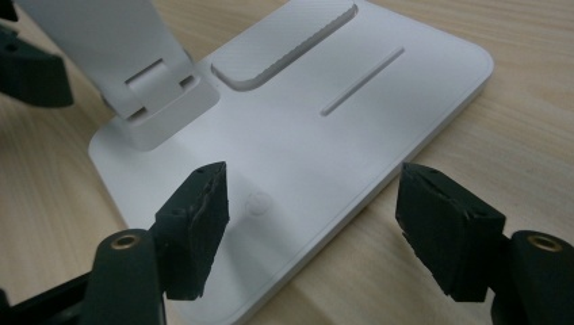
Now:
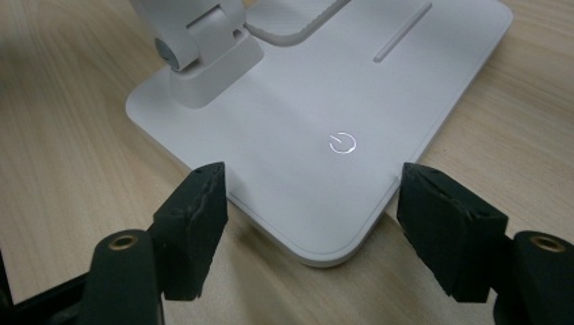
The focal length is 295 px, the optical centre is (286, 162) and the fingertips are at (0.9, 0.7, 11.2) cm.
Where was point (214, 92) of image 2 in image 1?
[164, 136]
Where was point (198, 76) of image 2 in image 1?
[145, 123]
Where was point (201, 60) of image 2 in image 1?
[146, 109]
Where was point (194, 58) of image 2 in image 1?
[138, 108]
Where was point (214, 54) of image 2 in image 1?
[160, 103]
